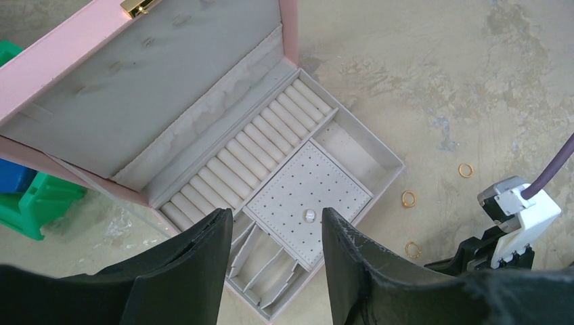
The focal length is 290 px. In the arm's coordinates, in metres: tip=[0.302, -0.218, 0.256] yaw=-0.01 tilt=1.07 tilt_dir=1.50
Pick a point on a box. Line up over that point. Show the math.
Box: pixel (176, 116)
Going straight down, the gripper lands at: (265, 224)
Offset right in the picture: about -0.085 m
Offset up in the picture: about 0.092 m
Picture right, in the arm's axes = (cos(yaw), sin(yaw)) = (cos(-0.01), sin(-0.01)) = (1.000, -0.010)
Picture up, in the arm's axes = (-sin(yaw), cos(yaw)) = (0.010, 1.000)
Move = offset right * picture right + offset up * picture up = -0.085 * (1.000, -0.010) + 0.092 * (0.010, 1.000) = (-0.084, 0.093) m
Target = tip + move = (0.302, -0.218) + (-0.084, 0.093) = (0.218, -0.125) m
Distance to move = sqrt((-0.084)^2 + 0.093^2) = 0.125 m
Lined up to begin with (within 0.02 m)? 0.125 >= 0.02, so no
